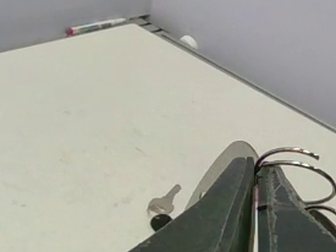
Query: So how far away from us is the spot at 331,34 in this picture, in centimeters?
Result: around 78.6cm
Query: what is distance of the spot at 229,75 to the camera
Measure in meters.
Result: around 0.857m
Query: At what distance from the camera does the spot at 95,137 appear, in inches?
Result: around 25.9in
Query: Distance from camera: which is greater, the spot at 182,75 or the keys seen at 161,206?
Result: the spot at 182,75
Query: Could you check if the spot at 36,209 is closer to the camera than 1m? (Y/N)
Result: Y
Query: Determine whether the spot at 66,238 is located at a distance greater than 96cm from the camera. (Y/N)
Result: N
